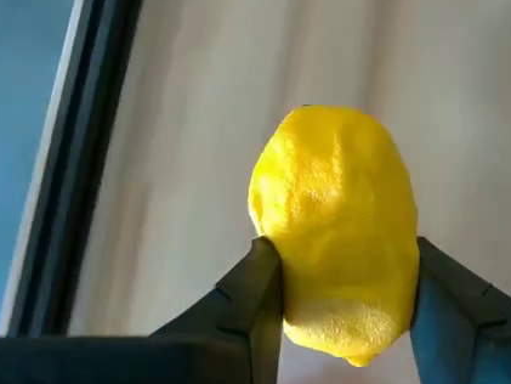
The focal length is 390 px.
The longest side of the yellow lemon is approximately 0.060 m.
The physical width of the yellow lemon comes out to 0.032 m.
